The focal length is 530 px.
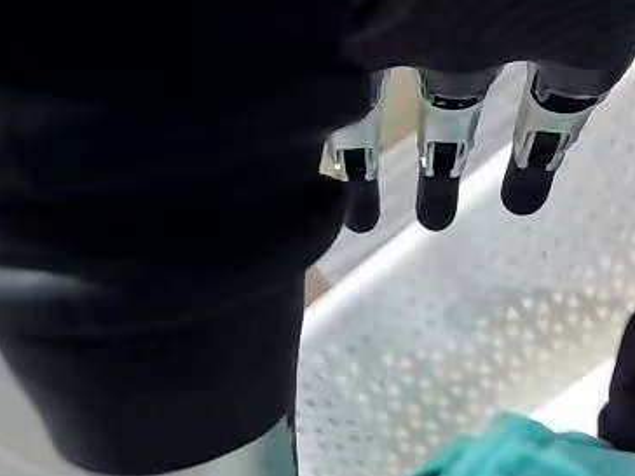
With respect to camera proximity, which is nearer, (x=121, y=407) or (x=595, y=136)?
(x=121, y=407)

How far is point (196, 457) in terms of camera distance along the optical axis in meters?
0.064

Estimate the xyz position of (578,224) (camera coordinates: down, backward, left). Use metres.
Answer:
(-0.007, -0.251, -0.127)

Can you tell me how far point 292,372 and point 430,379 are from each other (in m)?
0.204

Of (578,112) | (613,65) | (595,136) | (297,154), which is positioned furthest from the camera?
(595,136)

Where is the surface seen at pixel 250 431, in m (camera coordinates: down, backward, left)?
(0.025, -0.067, 0.009)

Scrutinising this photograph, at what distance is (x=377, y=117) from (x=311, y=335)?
0.140 metres

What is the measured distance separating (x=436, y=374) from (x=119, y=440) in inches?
8.58

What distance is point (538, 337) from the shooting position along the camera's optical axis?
257 mm

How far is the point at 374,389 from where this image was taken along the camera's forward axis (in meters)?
0.258

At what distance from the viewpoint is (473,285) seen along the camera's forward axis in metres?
0.254

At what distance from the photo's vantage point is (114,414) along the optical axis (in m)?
0.061

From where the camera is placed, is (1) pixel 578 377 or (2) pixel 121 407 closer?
(2) pixel 121 407

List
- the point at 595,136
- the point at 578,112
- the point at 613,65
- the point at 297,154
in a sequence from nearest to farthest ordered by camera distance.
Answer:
the point at 297,154, the point at 613,65, the point at 578,112, the point at 595,136

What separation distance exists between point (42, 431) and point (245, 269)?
0.429 m

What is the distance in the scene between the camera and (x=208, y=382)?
61mm

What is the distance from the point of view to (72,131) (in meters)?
0.050

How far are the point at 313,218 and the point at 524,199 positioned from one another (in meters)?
0.118

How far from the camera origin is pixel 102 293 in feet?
0.179

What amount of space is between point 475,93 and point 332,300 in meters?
0.152

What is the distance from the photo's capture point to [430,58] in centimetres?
7.2

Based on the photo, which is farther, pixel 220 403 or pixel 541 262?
pixel 541 262

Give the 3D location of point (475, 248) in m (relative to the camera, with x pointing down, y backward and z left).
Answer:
(0.005, -0.253, -0.077)
